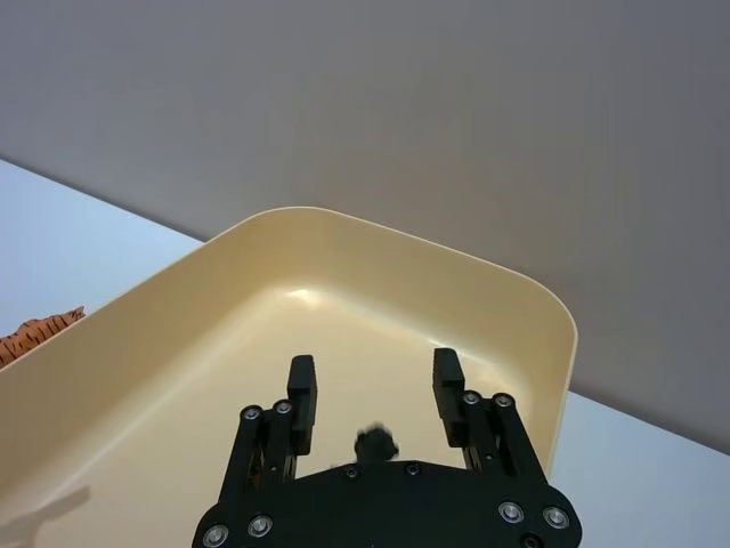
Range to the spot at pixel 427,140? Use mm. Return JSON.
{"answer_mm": 270}
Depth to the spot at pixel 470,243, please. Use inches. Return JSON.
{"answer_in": 11.6}
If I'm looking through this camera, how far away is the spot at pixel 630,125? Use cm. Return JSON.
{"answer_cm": 21.0}
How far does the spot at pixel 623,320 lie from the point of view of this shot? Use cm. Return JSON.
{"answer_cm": 26.8}
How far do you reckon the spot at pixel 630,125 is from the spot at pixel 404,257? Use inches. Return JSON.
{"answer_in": 6.2}
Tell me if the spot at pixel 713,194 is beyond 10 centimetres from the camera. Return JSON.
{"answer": true}
